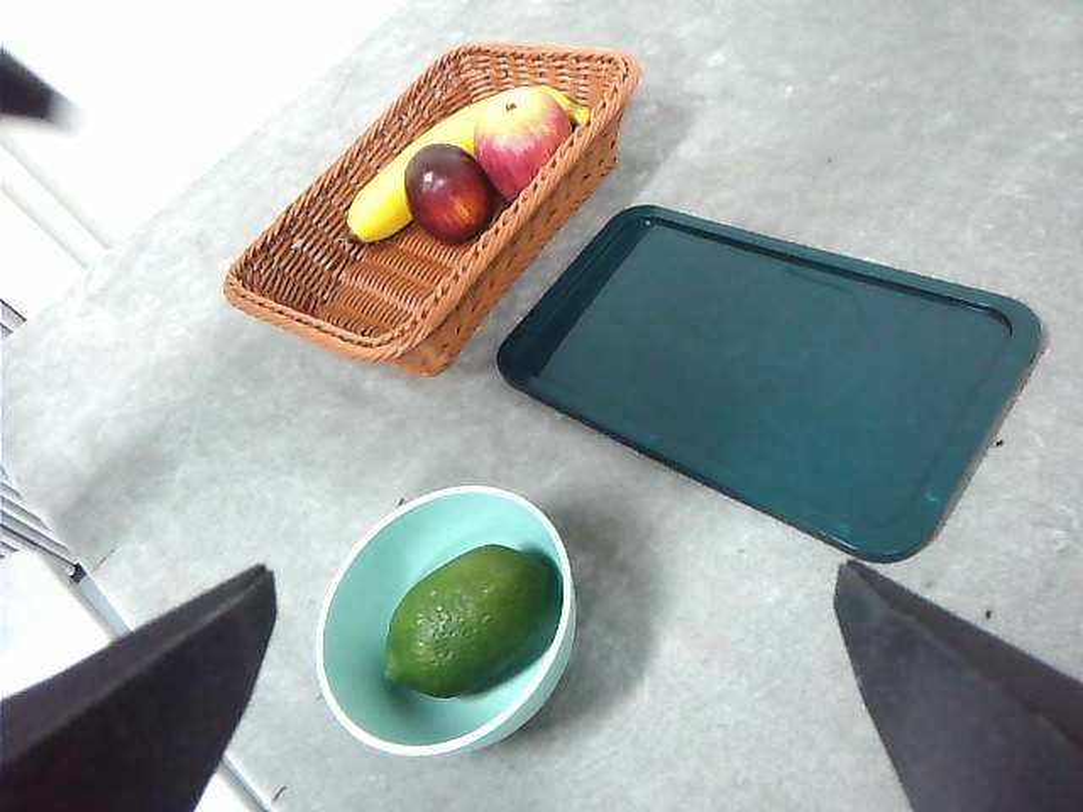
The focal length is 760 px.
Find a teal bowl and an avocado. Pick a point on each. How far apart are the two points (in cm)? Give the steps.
Teal bowl: at (364, 713), depth ≈ 32.7 cm
Avocado: at (476, 618), depth ≈ 33.7 cm
Gap across the image ≈ 6.0 cm
Depth gap = 33.7 - 32.7 = 1.0 cm
Straight-line distance = √(gap across the image² + depth gap²) = √(6.0² + 1.0²) = 6.1 cm
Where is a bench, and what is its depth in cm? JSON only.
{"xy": [796, 102], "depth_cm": 55.2}
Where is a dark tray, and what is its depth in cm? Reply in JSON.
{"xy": [787, 362], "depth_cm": 41.7}
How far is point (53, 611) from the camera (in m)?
0.48
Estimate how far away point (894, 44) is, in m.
0.56
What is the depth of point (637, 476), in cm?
41.0
